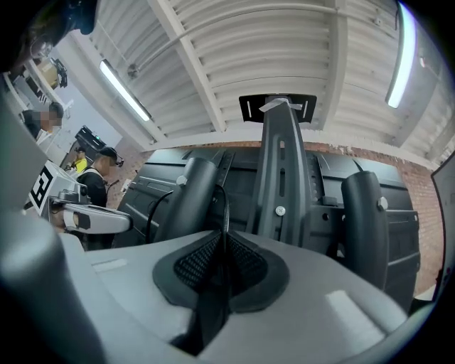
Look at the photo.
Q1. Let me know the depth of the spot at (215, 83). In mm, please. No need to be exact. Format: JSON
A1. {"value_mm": 1015}

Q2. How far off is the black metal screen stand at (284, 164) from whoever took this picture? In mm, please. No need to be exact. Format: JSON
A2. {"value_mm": 148}

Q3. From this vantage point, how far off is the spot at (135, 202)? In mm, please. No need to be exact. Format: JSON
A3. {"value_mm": 198}

